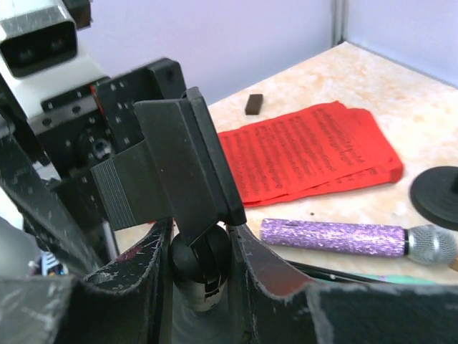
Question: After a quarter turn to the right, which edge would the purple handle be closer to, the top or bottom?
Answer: bottom

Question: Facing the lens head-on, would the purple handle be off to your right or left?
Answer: left

